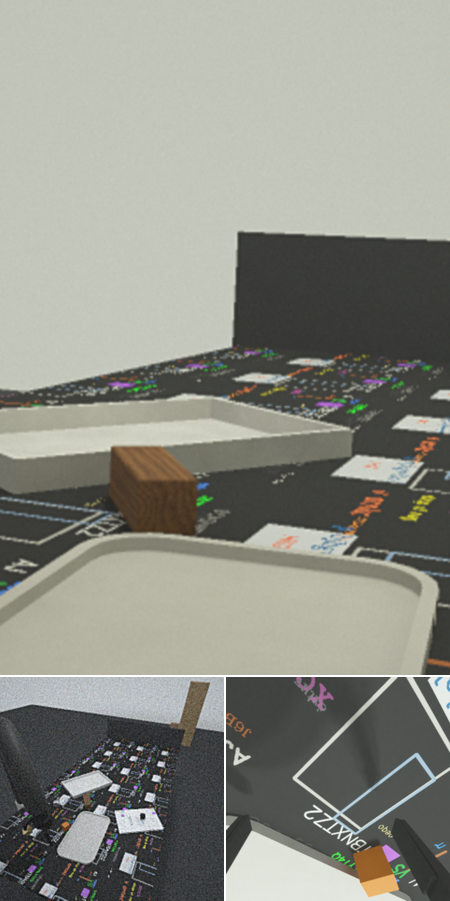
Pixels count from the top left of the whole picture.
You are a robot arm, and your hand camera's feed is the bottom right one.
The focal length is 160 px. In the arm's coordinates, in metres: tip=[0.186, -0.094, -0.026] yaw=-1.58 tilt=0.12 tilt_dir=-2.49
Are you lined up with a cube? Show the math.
Cube: at (375, 872)
Going straight down, the gripper lands at: (319, 797)
Offset right in the image: about 0.048 m
Offset up in the image: about -0.064 m
Image right, in the arm's axes = (cos(yaw), sin(yaw)) = (cos(-1.58), sin(-1.58)) = (-0.009, -1.000)
Image up, in the arm's axes = (-sin(yaw), cos(yaw)) = (1.000, -0.009)
Move = offset right * image right + offset up * image up = 0.048 * (-0.009, -1.000) + (-0.064) * (1.000, -0.009) = (-0.064, -0.047) m
Target = tip + move = (0.186, -0.094) + (-0.064, -0.047) = (0.122, -0.141) m
Distance to move = sqrt((-0.064)^2 + (-0.047)^2) = 0.079 m
Lined up (within 0.02 m)? 0.079 >= 0.02, so no
